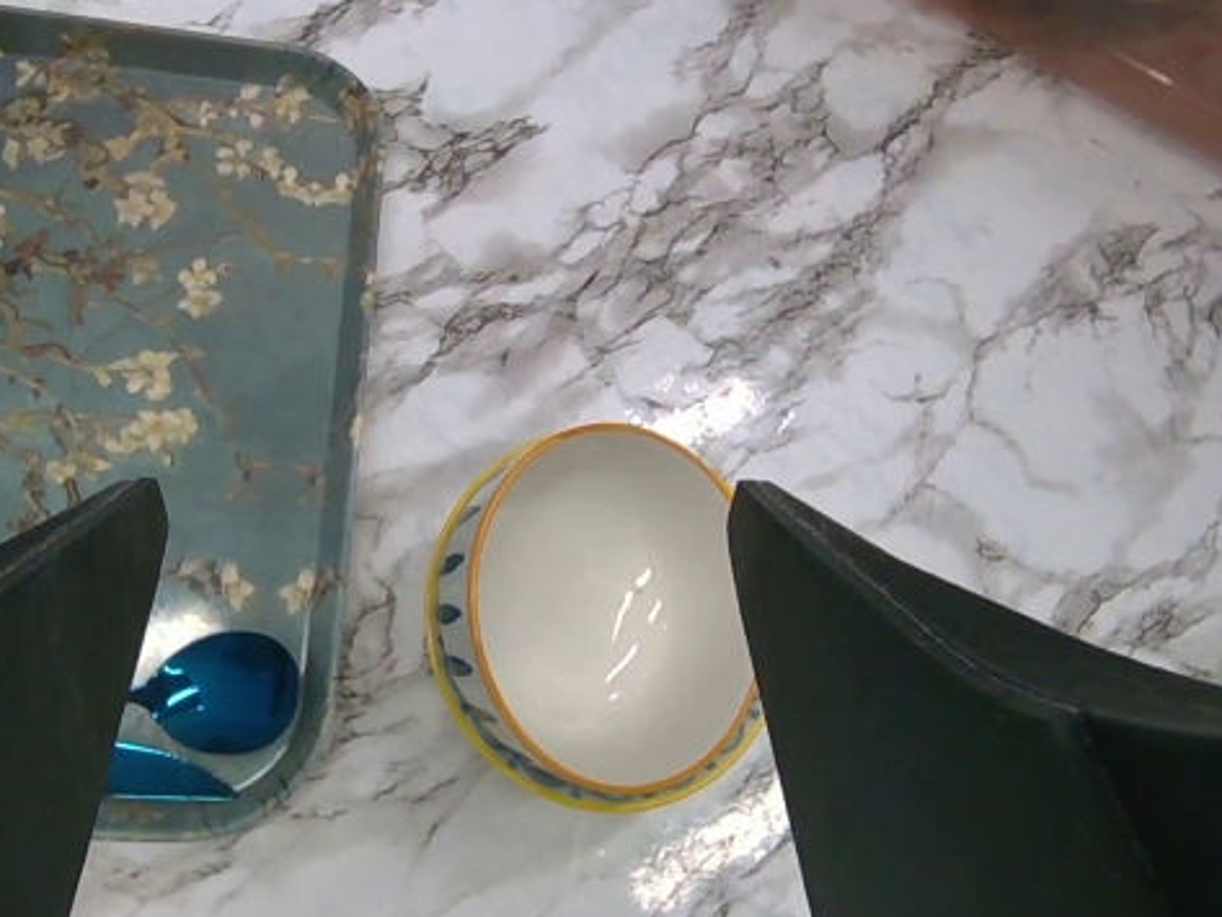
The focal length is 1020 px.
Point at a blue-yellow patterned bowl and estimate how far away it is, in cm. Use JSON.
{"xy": [587, 639], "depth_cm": 37.0}
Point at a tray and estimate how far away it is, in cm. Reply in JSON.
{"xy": [114, 290], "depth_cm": 38.9}
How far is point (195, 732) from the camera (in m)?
0.33
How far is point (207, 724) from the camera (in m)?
0.32
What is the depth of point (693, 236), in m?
0.45
